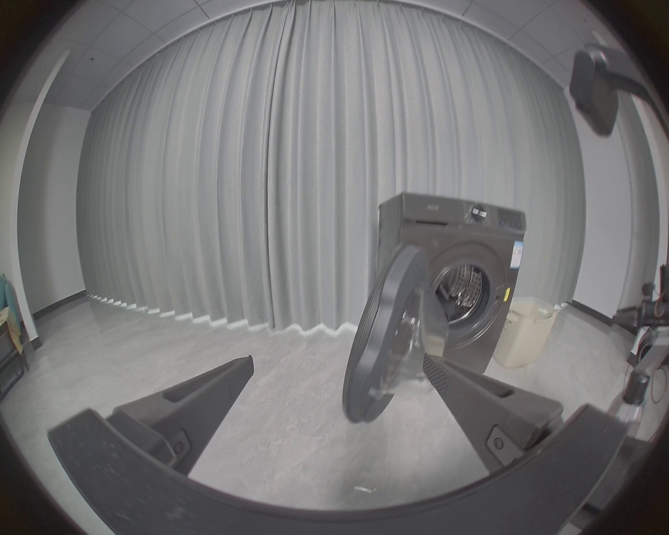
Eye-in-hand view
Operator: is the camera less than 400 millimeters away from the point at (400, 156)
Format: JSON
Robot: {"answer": false}
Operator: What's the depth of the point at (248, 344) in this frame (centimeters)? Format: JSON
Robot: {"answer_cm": 104.3}
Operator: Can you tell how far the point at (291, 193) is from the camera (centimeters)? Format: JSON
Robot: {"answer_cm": 102.4}
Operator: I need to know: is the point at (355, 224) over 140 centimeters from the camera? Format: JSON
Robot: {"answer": false}
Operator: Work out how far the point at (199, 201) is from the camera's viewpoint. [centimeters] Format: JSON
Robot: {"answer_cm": 100.7}
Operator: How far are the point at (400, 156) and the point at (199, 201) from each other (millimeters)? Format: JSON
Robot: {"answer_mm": 1312}
